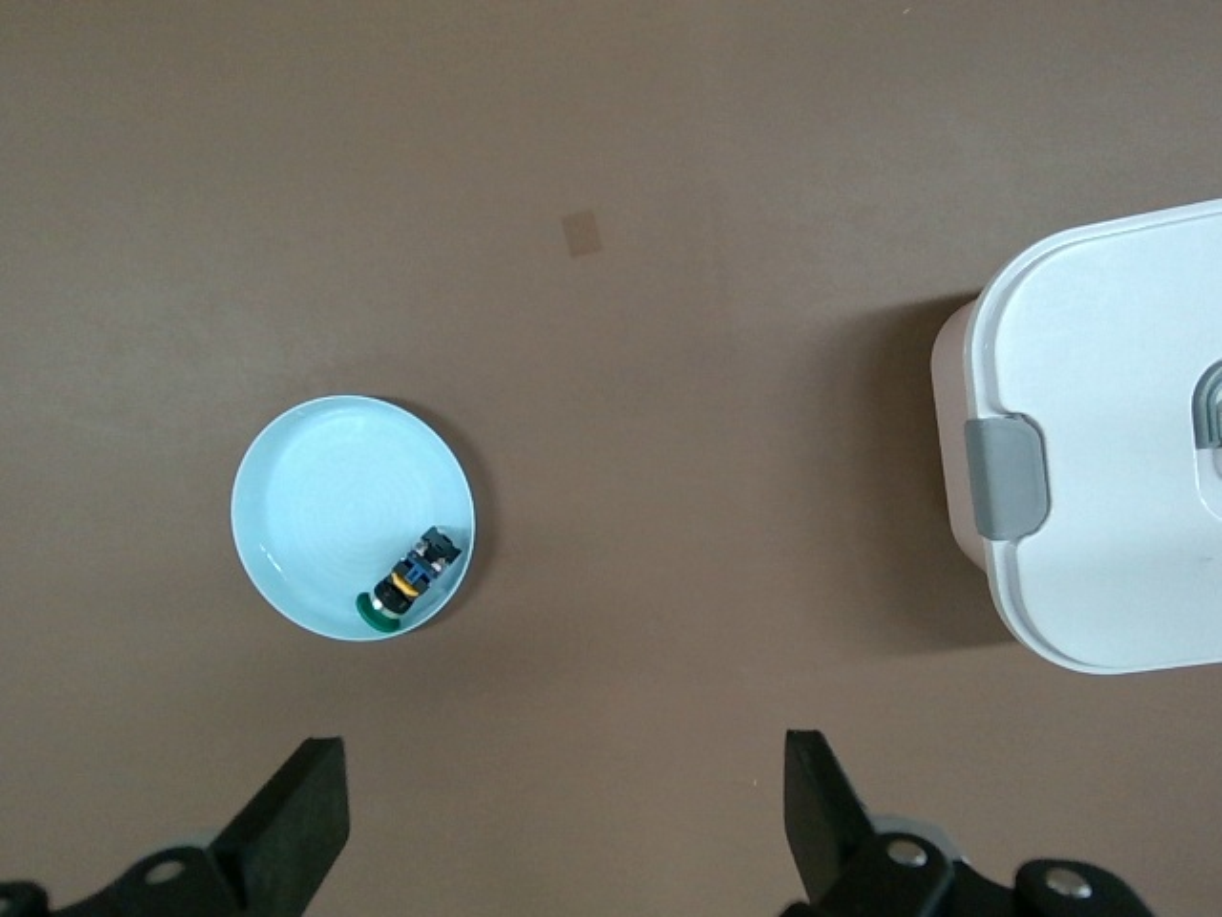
Is the pale blue plate's width under 11 centimetres?
Nope
What's the distance from my viewpoint to the pale blue plate? Say it as you would aloud.
Fifty-six centimetres
